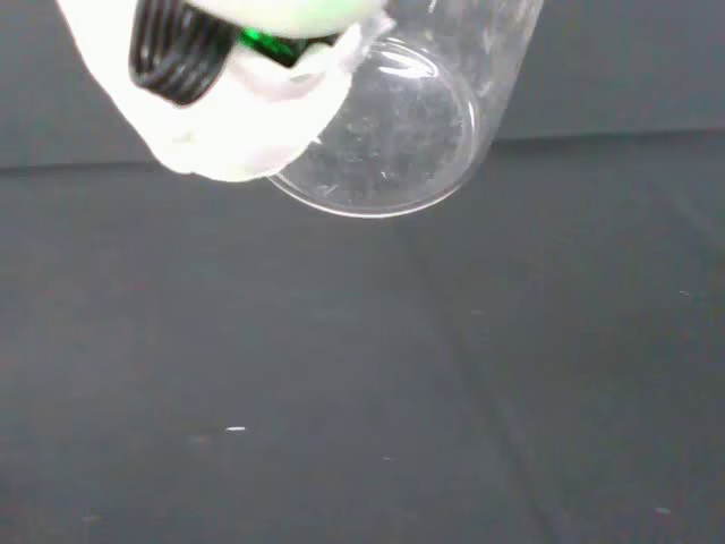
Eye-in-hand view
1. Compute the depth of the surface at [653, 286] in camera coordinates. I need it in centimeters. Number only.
45.3
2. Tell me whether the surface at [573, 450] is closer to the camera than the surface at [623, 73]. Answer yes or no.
yes
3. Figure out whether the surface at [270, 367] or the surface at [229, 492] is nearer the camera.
surface at [229, 492]
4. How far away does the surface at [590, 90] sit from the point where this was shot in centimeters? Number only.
53.8
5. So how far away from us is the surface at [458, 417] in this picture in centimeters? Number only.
36.1
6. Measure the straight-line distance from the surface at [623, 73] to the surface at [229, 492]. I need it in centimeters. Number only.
42.4
